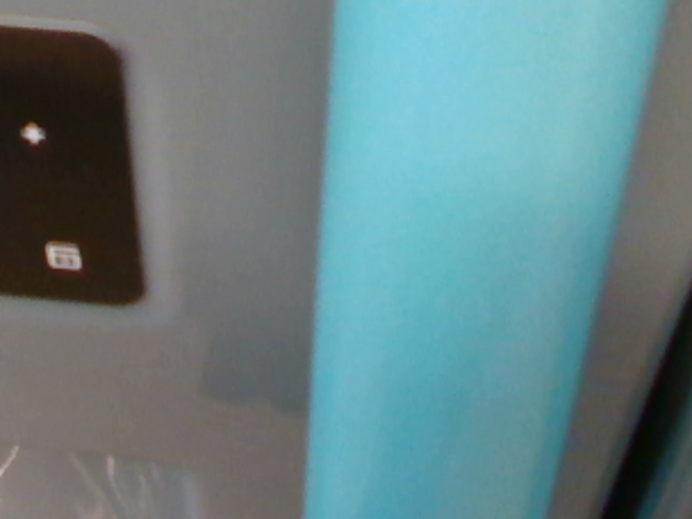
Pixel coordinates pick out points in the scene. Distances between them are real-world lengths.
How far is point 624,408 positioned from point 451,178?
44 mm

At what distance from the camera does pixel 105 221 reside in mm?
139

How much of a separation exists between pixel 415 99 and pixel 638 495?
0.060 meters

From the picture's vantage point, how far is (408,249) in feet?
0.368

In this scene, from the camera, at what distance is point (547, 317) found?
0.373ft

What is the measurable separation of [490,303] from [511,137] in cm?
1.5

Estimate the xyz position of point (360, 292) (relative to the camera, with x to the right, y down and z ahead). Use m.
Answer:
(0.001, 0.003, 0.116)

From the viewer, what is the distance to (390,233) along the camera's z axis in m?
0.112

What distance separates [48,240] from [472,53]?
57 mm

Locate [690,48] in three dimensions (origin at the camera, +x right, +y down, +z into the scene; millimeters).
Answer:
(28, -17, 119)

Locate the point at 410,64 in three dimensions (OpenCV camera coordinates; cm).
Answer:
(0.5, -1.4, 10.4)

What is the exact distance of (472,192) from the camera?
0.354 ft

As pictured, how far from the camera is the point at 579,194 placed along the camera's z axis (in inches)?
4.25

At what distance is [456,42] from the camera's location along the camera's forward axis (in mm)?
103

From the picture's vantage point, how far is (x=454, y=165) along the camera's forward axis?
4.22 inches

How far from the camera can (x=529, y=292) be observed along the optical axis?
0.112 meters
